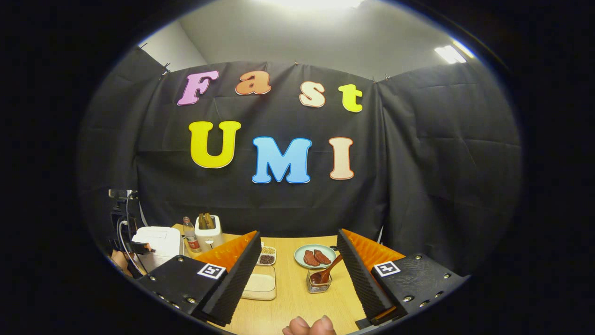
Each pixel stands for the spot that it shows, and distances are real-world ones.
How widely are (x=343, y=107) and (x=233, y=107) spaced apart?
73.5 cm

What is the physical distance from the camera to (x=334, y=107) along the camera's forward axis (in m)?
0.946

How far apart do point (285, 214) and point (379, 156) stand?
30.66 inches

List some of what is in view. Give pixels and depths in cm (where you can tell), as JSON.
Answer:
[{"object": "white rice cooker", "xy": [158, 240]}, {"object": "red label", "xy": [190, 238], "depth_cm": 46.2}, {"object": "square black-and-white marker tag", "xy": [211, 270], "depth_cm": 5.7}, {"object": "small wire chopstick holder", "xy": [319, 283]}, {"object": "light wooden tabletop", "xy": [297, 298]}]

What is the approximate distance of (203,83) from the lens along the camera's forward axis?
2.247ft

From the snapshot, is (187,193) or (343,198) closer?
(187,193)

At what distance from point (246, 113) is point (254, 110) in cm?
5.6

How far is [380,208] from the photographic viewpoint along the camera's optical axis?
863 mm

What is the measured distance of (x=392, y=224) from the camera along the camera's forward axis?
0.743 meters

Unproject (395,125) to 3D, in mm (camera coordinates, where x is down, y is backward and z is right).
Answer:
(-355, -905, 724)

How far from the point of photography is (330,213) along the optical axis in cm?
90.8

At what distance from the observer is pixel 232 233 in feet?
2.593

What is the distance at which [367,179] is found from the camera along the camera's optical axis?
94.5 cm

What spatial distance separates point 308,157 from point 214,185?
1.925 ft

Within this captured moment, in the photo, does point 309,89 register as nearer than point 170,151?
No

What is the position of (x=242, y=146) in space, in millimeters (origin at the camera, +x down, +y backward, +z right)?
(-132, -800, -310)

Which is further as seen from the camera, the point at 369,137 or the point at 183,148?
the point at 369,137

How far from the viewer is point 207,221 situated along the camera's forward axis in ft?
1.769
